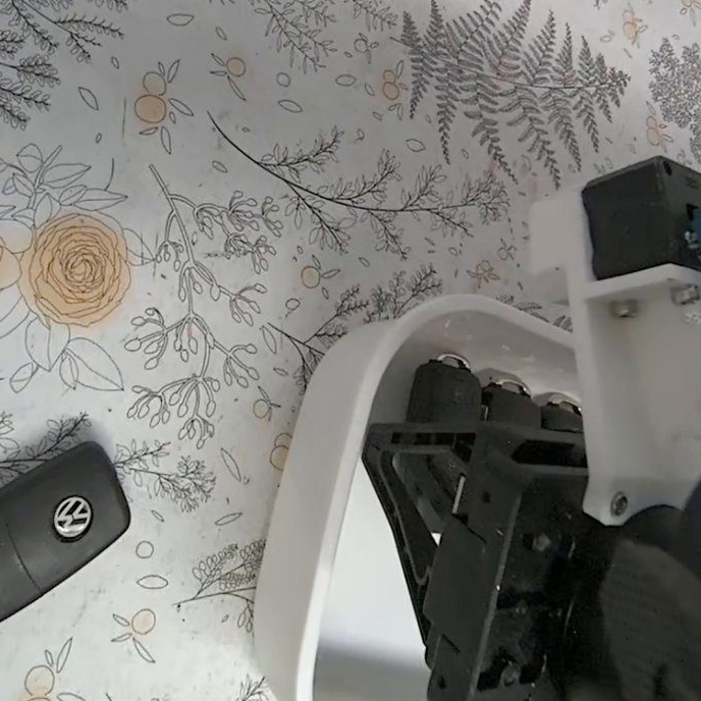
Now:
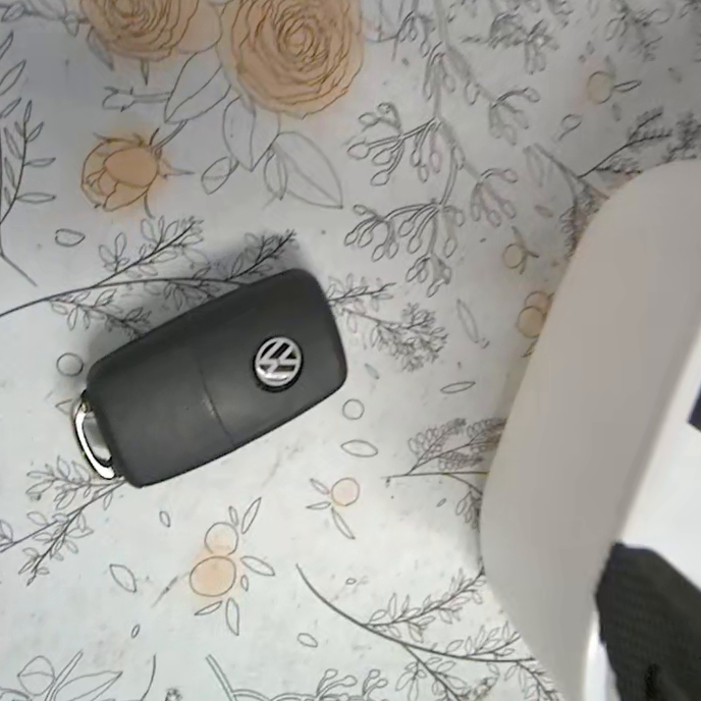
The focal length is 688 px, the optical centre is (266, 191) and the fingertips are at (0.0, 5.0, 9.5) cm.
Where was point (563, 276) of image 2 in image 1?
[297, 419]
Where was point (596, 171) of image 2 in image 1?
[316, 337]
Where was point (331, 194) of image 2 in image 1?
[114, 380]
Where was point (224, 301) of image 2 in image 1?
[31, 475]
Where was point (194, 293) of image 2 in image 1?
[7, 472]
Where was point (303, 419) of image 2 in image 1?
[98, 562]
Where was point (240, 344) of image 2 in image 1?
[41, 507]
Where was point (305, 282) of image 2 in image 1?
[94, 451]
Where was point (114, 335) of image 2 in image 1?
out of view
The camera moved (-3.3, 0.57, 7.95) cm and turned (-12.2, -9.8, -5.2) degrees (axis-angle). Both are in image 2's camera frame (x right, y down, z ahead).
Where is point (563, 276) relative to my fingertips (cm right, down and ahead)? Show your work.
In image 1: (297, 419)
Lens distortion: small
Without the rotation = (297, 419) rotated by (12.2, 9.8, 5.2) degrees = (399, 275)
Parallax in x = 399 − 563 = -164 px
Pixels from centre = 399 − 266 = 133 px
Depth = (focal length × move right − pixels from centre × move ahead) ÷ parallax = (688 × (-3.3) − 133 × 7.95) ÷ (-164) = (-2270.4 − 1057.35) ÷ (-164) = -3327.75 ÷ (-164) = 20.3 cm
Right of the camera ≈ 8.8 cm
Down from the camera ≈ 2.3 cm
From the fingertips = (right, down, depth) − fingertips = (8.8, 2.3, 20.3) − (0.0, 5.0, 9.5) = (8.8, -2.7, 10.8) cm
Between the fingers? no
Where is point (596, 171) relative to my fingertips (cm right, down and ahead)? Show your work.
In image 1: (316, 337)
Lens distortion: small
Without the rotation = (316, 337) rotated by (12.2, 9.8, 5.2) degrees = (428, 199)
Parallax in x = 428 − 596 = -168 px
Pixels from centre = 428 − 266 = 162 px
Depth = (focal length × move right − pixels from centre × move ahead) ÷ parallax = (688 × (-3.3) − 162 × 7.95) ÷ (-168) = (-2270.4 − 1287.9) ÷ (-168) = -3558.3 ÷ (-168) = 21.2 cm
Right of the camera = (x − centre x) × depth ÷ focal length = (596 − 266) × 21.2 ÷ 688 = 10.2 cm
Down from the camera = (y − centre y) × depth ÷ focal length = (171 − 191) × 21.2 ÷ 688 = -0.6 cm
From the fingertips = (right, down, depth) − fingertips = (10.2, -0.6, 21.2) − (0.0, 5.0, 9.5) = (10.2, -5.6, 11.7) cm
Between the fingers? no
